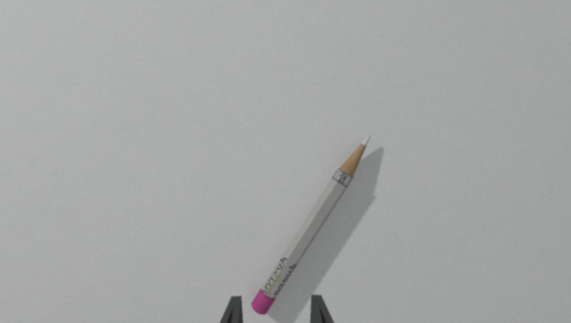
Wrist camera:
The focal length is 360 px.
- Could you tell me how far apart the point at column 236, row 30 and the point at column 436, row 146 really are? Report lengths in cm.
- approx. 12.4 cm
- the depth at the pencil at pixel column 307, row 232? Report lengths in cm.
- approx. 19.1 cm
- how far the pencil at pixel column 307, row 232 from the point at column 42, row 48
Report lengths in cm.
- approx. 16.4 cm
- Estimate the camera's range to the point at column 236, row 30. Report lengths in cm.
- approx. 18.5 cm
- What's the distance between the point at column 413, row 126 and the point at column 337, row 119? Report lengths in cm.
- approx. 4.2 cm
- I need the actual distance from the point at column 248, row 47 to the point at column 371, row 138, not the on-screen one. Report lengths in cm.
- approx. 8.1 cm
